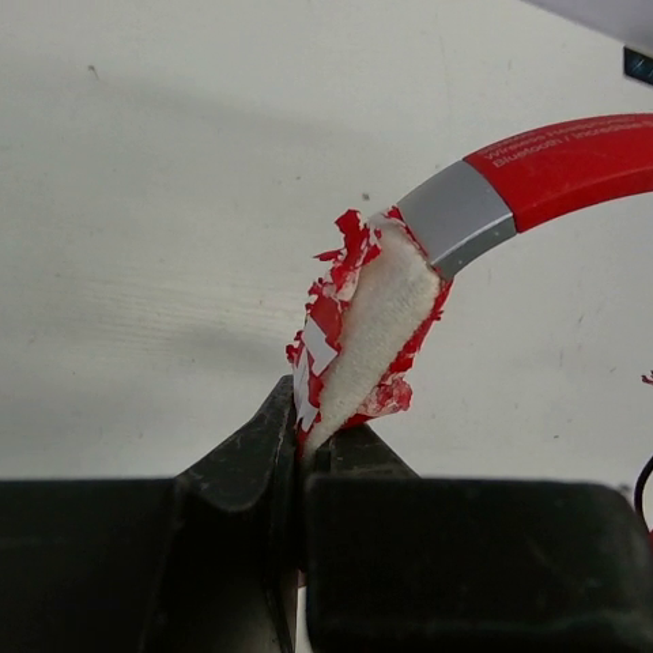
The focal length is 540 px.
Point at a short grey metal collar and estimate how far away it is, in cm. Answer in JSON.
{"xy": [455, 214], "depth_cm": 8.4}
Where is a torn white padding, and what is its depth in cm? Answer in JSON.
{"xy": [397, 286], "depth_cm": 8.4}
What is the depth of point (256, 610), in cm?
6.7
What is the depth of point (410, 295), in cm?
8.4
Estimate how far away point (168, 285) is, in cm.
36.0
